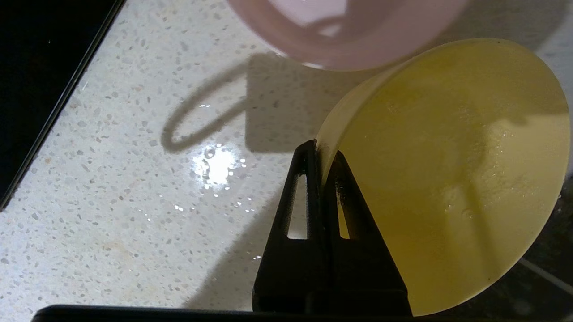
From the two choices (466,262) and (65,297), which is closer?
(466,262)

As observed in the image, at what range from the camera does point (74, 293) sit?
0.718 feet

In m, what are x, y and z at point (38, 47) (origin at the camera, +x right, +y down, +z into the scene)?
(-0.146, -0.070, 0.168)

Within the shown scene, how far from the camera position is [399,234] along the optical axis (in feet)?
0.568

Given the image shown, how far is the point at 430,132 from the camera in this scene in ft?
0.562

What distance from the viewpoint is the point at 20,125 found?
17.8 cm

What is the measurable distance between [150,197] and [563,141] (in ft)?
0.784

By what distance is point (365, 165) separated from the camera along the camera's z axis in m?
0.171

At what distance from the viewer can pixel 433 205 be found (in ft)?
0.579

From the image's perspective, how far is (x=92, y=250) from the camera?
0.691 feet

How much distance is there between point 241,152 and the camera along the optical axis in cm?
20.0

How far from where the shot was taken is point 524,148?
0.150 meters

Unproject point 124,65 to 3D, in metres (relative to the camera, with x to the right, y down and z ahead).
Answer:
(-0.101, -0.062, 0.179)

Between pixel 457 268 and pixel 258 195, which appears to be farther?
pixel 258 195

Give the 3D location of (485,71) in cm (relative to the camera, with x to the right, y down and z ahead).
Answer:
(9.4, -4.5, 13.5)

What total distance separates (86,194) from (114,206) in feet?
0.064

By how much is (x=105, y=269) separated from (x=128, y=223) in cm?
4.3

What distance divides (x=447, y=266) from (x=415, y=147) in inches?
2.74

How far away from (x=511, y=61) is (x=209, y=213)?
7.64 inches

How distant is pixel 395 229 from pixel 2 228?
0.868 feet

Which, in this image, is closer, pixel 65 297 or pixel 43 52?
pixel 43 52
